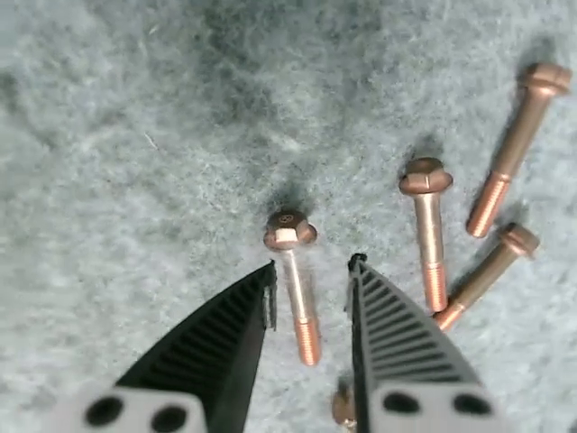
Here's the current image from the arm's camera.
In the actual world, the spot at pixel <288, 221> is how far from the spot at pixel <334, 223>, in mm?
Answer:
Roughly 26mm.
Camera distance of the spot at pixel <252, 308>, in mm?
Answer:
Roughly 111mm.
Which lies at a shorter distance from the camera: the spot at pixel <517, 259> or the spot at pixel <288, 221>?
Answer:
The spot at pixel <288, 221>.
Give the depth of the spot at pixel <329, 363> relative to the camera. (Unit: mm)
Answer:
Roughly 191mm.
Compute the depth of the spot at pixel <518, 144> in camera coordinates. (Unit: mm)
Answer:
Roughly 170mm.
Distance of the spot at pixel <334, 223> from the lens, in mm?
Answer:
Roughly 167mm.
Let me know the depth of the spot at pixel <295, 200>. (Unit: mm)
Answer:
Roughly 159mm.
